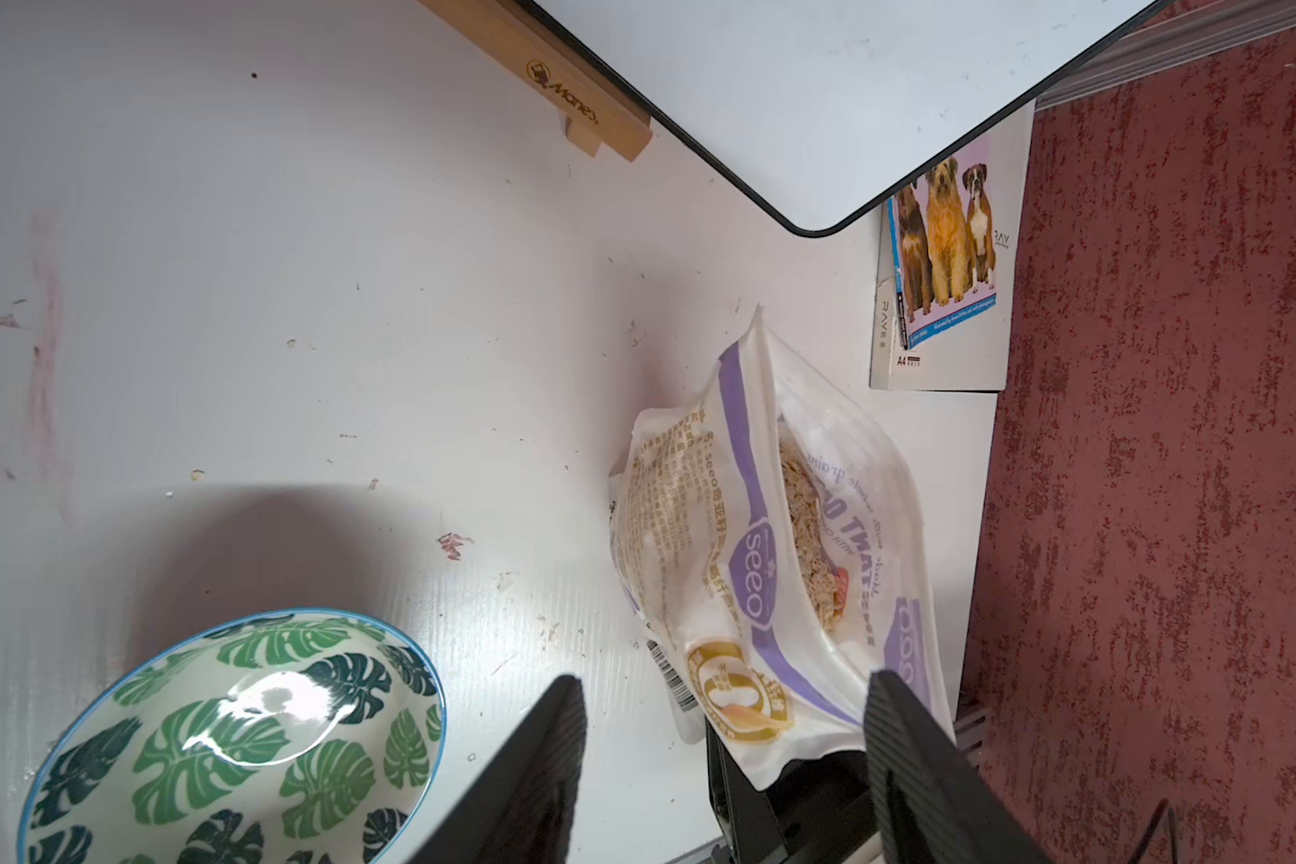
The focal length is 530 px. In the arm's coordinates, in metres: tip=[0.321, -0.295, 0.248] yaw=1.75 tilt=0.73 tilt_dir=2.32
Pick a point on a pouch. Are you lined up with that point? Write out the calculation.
Pouch: pixel (751, 550)
Where the gripper would land if lowered vertically: (460, 465)
Error right in the picture ≈ 0.048 m
Error up in the picture ≈ 0.000 m
Picture right, in the arm's axes = (cos(yaw), sin(yaw)) = (cos(1.75), sin(1.75)) = (-0.178, 0.984)
Picture up, in the arm's axes = (-sin(yaw), cos(yaw)) = (-0.984, -0.178)
Move = error right × picture right + error up × picture up = 0.048 × (-0.178, 0.984) + 0.000 × (-0.984, -0.178) = (-0.009, 0.047) m
New position = tip + move = (0.321, -0.295) + (-0.009, 0.047) = (0.312, -0.248) m
Length of the move = √((-0.009)² + 0.047²) = 0.048 m
Lined up (within 0.02 m)? 0.048 ≥ 0.02, so no
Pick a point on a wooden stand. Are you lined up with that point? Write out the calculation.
Wooden stand: pixel (502, 41)
Where the gripper would land if lowered vertically: (460, 465)
Error right in the picture ≈ 0.015 m
Error up in the picture ≈ 0.183 m
Picture right, in the arm's axes = (cos(yaw), sin(yaw)) = (cos(1.75), sin(1.75)) = (-0.178, 0.984)
Picture up, in the arm's axes = (-sin(yaw), cos(yaw)) = (-0.984, -0.178)
Move = error right × picture right + error up × picture up = 0.015 × (-0.178, 0.984) + 0.183 × (-0.984, -0.178) = (-0.183, -0.018) m
New position = tip + move = (0.321, -0.295) + (-0.183, -0.018) = (0.138, -0.313) m
Length of the move = √((-0.183)² + (-0.018)²) = 0.184 m
Lined up (within 0.02 m)? 0.184 ≥ 0.02, so no
